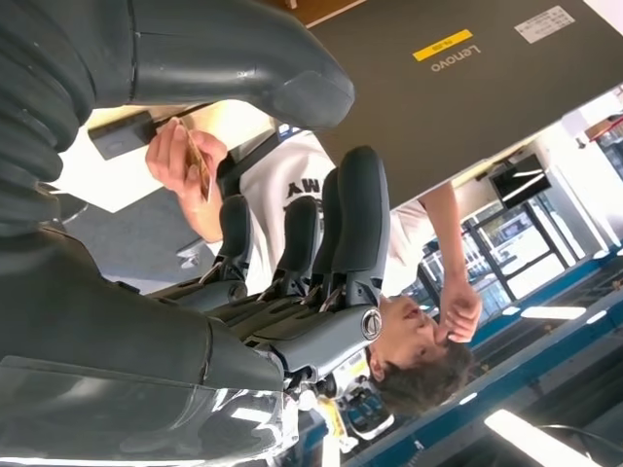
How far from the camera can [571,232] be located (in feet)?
18.15

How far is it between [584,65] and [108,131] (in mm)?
511

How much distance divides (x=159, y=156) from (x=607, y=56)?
0.50m

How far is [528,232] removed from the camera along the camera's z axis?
221.11 inches

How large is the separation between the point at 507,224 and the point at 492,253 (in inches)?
18.52

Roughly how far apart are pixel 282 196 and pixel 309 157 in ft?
0.37

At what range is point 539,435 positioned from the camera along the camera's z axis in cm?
268.2

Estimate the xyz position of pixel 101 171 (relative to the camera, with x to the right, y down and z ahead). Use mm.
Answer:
(-263, -78, 550)

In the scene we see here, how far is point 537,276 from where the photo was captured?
5556mm

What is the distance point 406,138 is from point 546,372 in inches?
168.07

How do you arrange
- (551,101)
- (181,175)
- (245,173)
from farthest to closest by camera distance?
(245,173) → (181,175) → (551,101)

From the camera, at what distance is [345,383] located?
6.521 feet

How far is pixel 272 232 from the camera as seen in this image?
36.82 inches

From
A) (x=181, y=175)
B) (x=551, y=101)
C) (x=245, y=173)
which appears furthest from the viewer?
(x=245, y=173)

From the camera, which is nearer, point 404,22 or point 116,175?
point 404,22

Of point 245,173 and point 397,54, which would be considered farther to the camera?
point 245,173

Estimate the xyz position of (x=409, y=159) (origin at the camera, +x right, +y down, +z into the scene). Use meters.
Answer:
(0.094, -0.071, 0.397)

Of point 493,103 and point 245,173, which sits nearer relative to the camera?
point 493,103

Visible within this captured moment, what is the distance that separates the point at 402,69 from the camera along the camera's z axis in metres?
0.44

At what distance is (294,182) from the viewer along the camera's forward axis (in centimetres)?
99.3

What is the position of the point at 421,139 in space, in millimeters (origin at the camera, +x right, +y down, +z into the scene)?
(108, -92, 404)

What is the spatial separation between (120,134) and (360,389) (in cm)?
186.9

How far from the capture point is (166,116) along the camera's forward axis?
510mm
